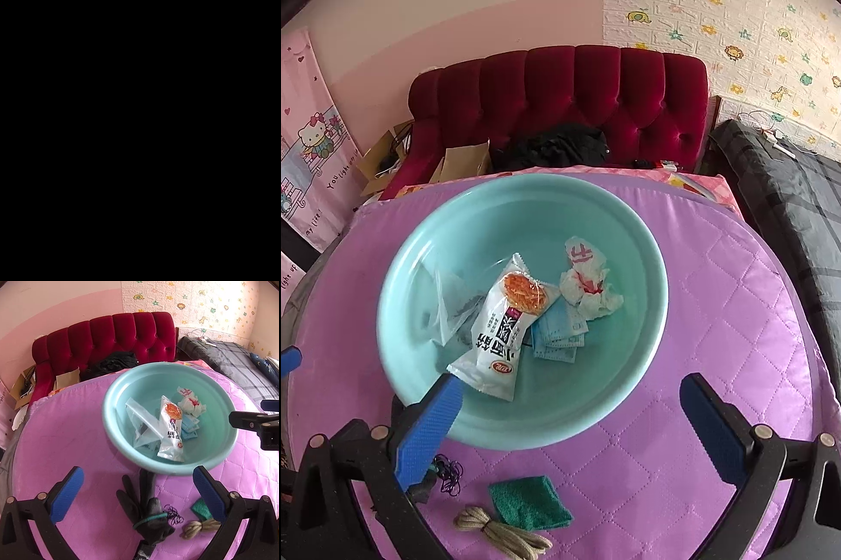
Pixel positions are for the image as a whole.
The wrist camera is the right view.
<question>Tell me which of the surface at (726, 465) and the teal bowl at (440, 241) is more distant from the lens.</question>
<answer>The teal bowl at (440, 241) is more distant.</answer>
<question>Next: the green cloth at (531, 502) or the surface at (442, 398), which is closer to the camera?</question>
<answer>The nearer one is the surface at (442, 398).</answer>
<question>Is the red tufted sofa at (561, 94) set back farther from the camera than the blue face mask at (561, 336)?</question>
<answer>Yes</answer>
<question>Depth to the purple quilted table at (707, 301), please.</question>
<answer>The purple quilted table at (707, 301) sits about 28cm away.</answer>
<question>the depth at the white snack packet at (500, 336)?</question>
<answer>The depth is 24cm.</answer>
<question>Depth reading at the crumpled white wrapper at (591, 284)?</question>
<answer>I'd estimate 26cm.</answer>
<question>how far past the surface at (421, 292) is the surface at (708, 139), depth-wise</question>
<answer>77cm farther.</answer>
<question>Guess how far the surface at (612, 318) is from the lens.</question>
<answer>Roughly 26cm.</answer>
